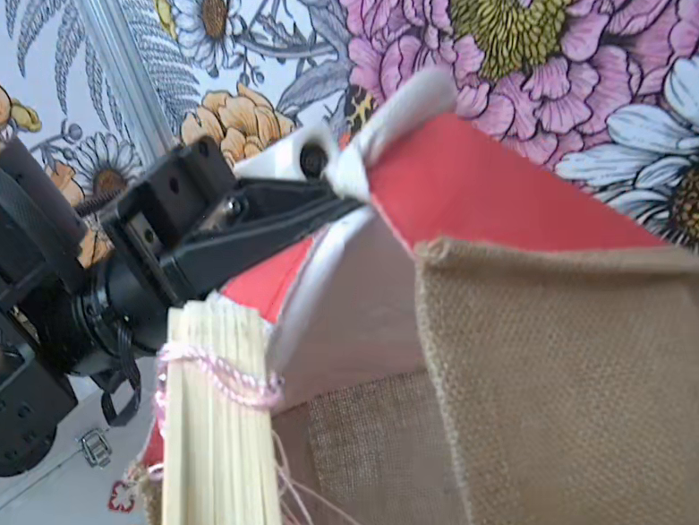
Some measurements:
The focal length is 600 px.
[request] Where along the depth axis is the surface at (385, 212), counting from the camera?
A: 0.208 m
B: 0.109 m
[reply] A
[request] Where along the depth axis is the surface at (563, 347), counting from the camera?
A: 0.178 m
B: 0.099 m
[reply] A
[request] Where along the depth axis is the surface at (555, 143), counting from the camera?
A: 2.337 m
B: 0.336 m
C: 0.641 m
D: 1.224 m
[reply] C
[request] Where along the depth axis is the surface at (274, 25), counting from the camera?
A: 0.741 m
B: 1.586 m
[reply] A
